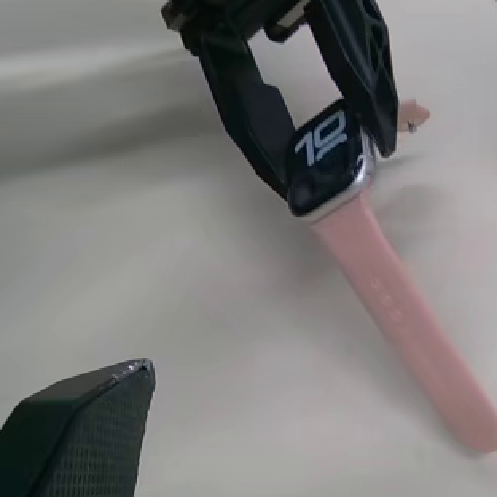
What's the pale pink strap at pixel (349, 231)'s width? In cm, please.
1.7 cm
